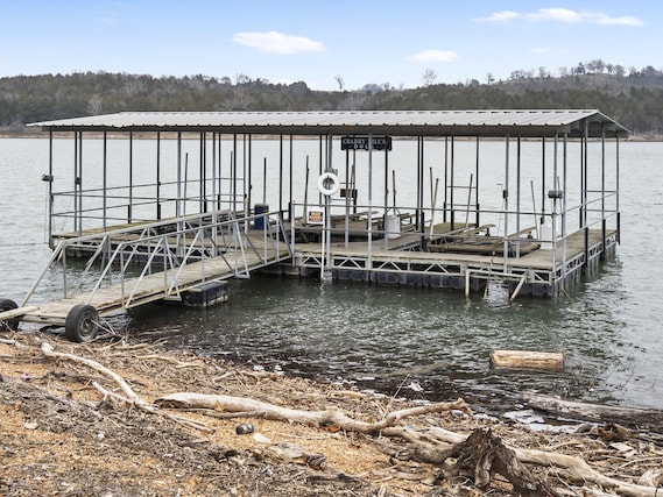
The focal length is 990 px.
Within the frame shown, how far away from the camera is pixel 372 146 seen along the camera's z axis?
2032 centimetres

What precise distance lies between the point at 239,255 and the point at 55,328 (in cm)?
591

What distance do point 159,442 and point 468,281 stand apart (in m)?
11.6

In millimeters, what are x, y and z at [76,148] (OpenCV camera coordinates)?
(-5685, -2233, 22080)

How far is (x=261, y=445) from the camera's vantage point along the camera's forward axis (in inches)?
319

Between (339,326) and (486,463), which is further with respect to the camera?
(339,326)

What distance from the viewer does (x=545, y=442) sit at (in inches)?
368

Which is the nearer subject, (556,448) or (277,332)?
(556,448)

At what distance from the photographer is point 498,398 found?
11.8m

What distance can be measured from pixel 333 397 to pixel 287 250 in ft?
31.8

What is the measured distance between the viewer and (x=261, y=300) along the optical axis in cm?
1824

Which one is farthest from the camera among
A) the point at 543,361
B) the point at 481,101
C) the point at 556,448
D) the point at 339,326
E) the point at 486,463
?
the point at 481,101

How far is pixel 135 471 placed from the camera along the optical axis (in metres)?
7.00

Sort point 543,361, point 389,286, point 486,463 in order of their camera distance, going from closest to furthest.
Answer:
point 486,463 < point 543,361 < point 389,286

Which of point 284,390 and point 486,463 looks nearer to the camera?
point 486,463

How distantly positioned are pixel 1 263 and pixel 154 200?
13.2ft

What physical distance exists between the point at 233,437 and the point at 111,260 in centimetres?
686

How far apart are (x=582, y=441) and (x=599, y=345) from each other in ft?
19.4

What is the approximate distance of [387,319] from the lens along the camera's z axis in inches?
656

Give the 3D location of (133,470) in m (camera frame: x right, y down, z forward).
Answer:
(-1.40, 1.58, 7.02)

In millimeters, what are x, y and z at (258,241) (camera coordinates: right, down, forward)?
(-1593, -152, 21523)

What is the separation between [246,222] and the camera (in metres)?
20.2

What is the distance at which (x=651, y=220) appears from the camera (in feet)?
120
